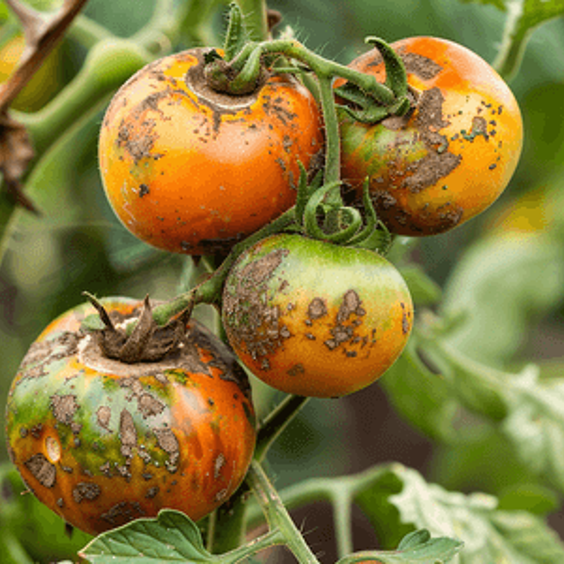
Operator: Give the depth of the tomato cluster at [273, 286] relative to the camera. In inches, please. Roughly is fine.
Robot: About 13 in.
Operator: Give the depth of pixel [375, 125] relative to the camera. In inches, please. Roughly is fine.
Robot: About 13 in.
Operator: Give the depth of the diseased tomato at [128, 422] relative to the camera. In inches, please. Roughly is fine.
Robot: About 13 in.
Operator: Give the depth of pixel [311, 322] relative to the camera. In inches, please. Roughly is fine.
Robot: About 13 in.
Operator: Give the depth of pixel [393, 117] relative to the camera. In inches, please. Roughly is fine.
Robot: About 13 in.
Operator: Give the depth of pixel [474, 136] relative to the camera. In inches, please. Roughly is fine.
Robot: About 13 in.
